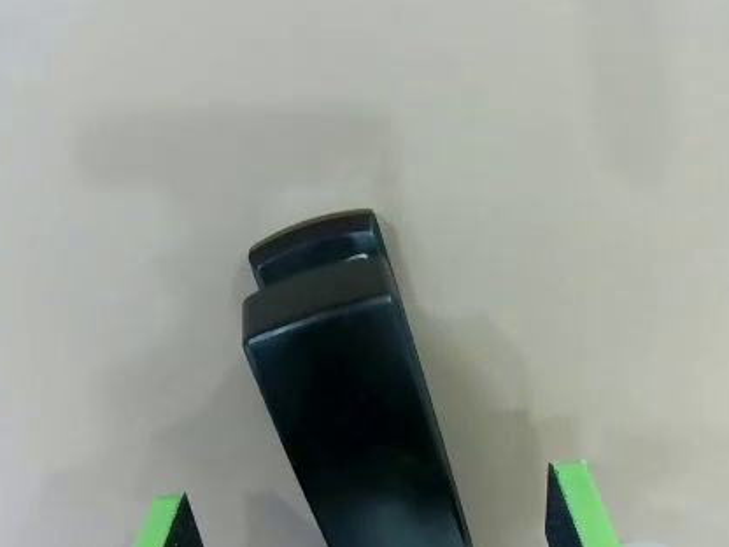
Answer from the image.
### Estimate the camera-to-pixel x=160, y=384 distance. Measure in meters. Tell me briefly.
About 0.163 m.

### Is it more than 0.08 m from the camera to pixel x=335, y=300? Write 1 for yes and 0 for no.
1

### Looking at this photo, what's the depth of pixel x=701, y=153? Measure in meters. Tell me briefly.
Approximately 0.162 m.

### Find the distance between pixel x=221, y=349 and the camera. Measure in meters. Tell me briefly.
It's 0.162 m away.

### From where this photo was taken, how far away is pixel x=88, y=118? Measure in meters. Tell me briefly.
That's 0.151 m.

